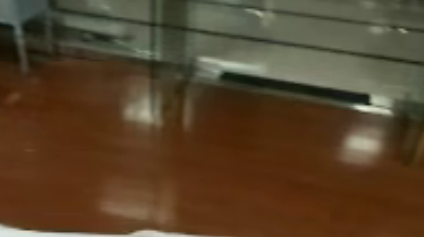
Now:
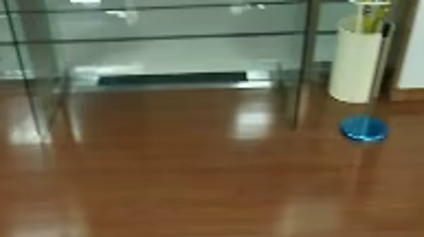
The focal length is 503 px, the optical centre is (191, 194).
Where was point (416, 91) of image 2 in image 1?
out of view
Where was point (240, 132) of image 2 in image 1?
[348, 155]
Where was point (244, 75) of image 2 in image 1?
[368, 99]
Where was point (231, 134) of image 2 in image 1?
[338, 156]
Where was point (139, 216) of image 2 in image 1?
[225, 218]
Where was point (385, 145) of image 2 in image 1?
out of view
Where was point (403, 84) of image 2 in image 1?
out of view
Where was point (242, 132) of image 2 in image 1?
[351, 156]
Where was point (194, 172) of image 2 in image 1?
[291, 186]
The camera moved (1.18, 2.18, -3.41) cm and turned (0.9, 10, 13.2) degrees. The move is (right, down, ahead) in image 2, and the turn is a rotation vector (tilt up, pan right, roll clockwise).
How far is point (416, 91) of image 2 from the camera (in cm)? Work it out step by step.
Same point in image 1: out of view, so can't triangulate
Depth by eye ≈ 134.0 cm
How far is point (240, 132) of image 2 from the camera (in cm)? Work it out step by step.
Same point in image 1: (348, 155)
Lens distortion: small
Without the rotation = (348, 155) rotated by (-0.9, -10, -13.2) degrees = (245, 140)
Parallax in y = 140 − 132 = 8 px, too small to triangulate
Depth by eye ≈ 125.2 cm
